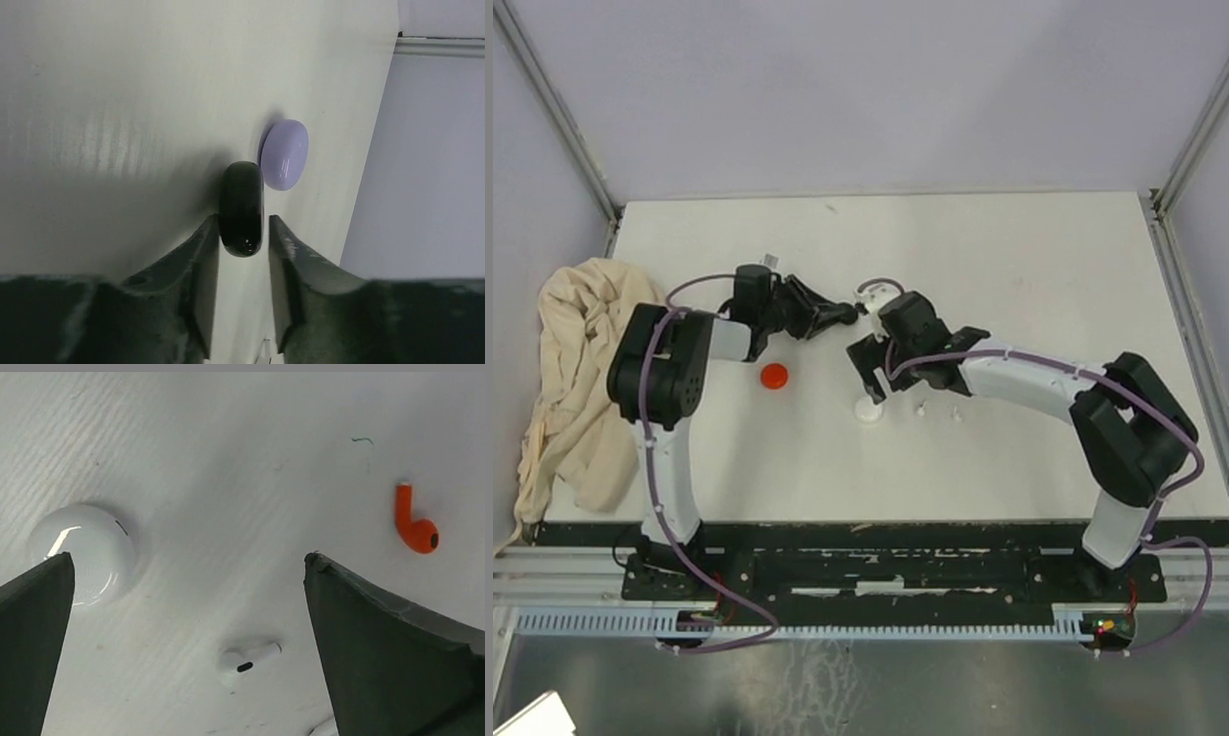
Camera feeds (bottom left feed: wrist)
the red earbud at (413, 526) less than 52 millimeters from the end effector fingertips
no

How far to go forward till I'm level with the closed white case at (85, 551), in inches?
about 0.9 inches

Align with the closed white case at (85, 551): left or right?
left

